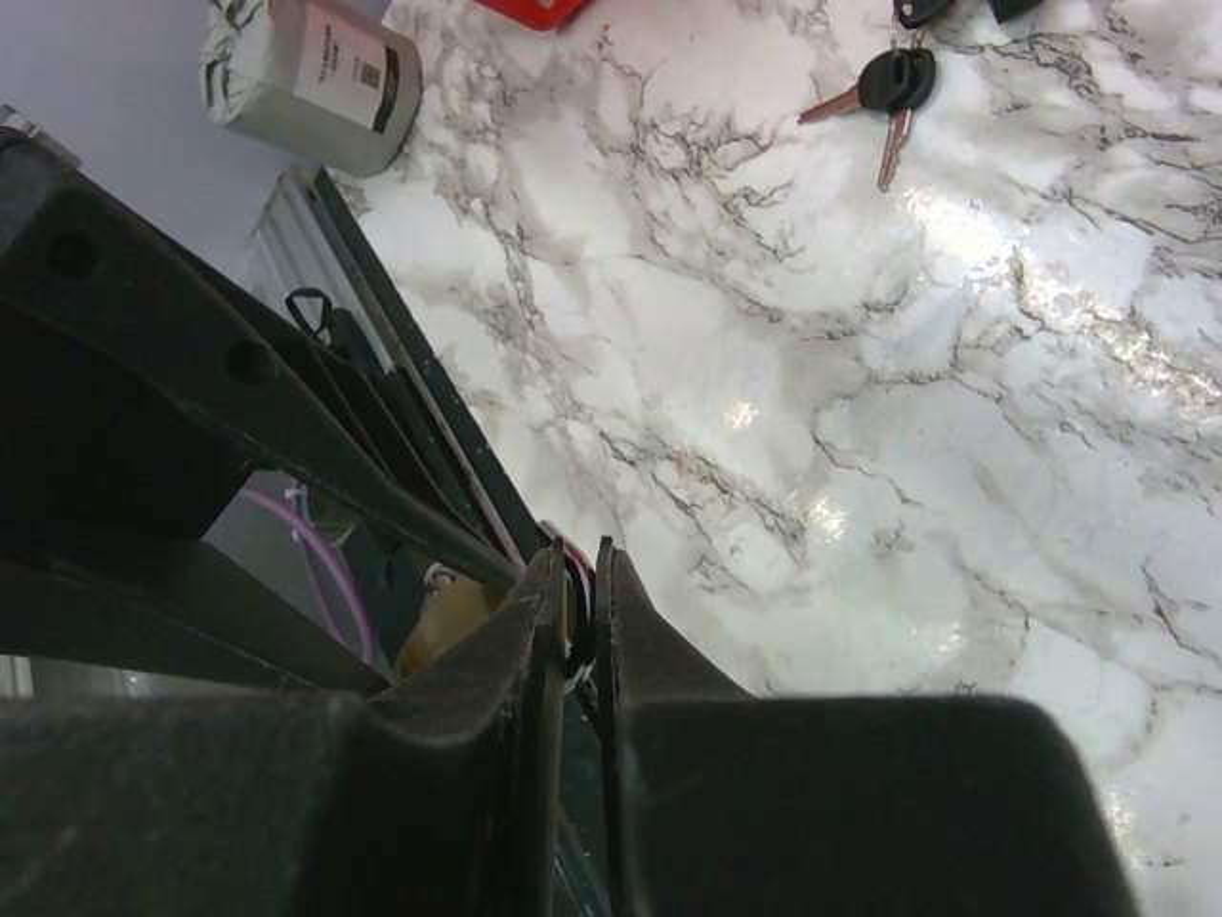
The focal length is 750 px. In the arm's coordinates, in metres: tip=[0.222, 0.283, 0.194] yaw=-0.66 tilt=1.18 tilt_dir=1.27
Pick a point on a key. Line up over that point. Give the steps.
Key: pixel (923, 58)
Spot straight below the gripper: (908, 572)
Error right in the picture ≈ 0.027 m
Error up in the picture ≈ 0.198 m
Picture right, in the arm's axes = (cos(yaw), sin(yaw)) = (cos(-0.66), sin(-0.66)) = (0.790, -0.613)
Picture up, in the arm's axes = (-sin(yaw), cos(yaw)) = (0.613, 0.790)
Move = error right × picture right + error up × picture up = 0.027 × (0.790, -0.613) + 0.198 × (0.613, 0.790) = (0.143, 0.140) m
Target = tip + move = (0.222, 0.283) + (0.143, 0.140) = (0.365, 0.423) m
Distance to move = √(0.143² + 0.140²) = 0.200 m
Lined up already (within 0.02 m)? 0.200 ≥ 0.02, so no
